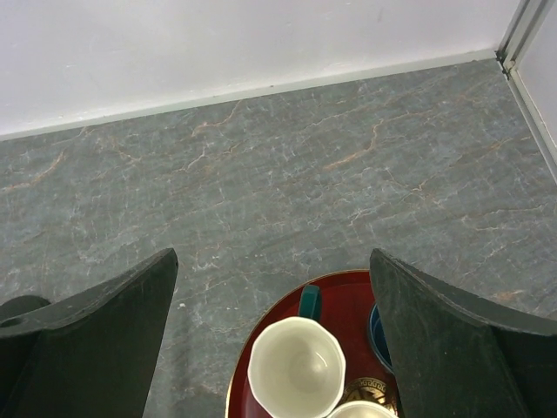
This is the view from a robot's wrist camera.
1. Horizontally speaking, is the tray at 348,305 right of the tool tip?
Yep.
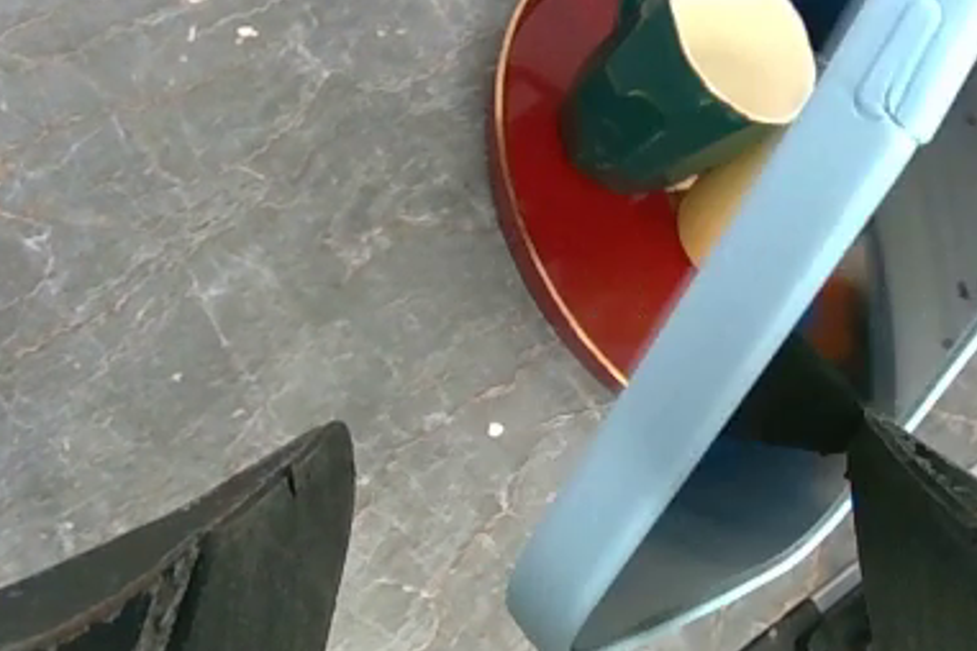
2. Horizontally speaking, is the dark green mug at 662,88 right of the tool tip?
Yep.
